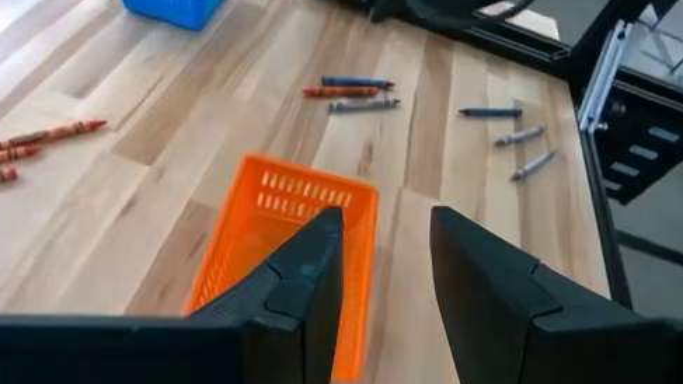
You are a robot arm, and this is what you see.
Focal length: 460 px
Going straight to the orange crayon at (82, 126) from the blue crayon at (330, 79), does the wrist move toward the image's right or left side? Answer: left
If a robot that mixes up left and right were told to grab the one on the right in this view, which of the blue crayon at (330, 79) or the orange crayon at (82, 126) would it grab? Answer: the orange crayon
